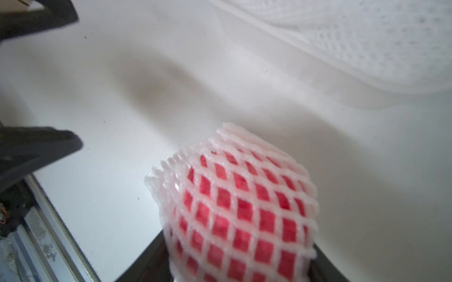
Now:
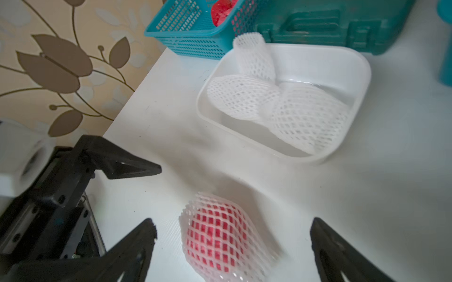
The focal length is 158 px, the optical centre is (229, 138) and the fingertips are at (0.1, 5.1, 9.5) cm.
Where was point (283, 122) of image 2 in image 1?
[368, 26]
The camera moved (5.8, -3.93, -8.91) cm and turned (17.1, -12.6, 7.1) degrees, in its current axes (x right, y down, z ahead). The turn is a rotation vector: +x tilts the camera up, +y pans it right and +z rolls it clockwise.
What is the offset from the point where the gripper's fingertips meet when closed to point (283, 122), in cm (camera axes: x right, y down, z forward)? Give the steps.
Match in image 1: (368, 26)
Lens distortion: small
Without the rotation = (368, 26) rotated by (-17.1, 12.6, -7.1) degrees = (395, 52)
Shift in x = 395 - 283 = 112 px
Pixels from centre = 395 - 229 = 166 px
Depth = (focal length * move right - pixels from centre * move ahead) / shift = (158 * 5.8 - 166 * (-8.91)) / 112 = (916.4 - (-1479.06)) / 112 = 2395.46 / 112 = 21.4 cm
Right of the camera ~ 7.3 cm
Down from the camera ~ -2.0 cm
Offset = (right, down, depth) - fingertips = (7.3, -2.0, 21.4) - (0.1, 5.1, 9.5) = (7.2, -7.1, 11.9) cm
Between the fingers? no
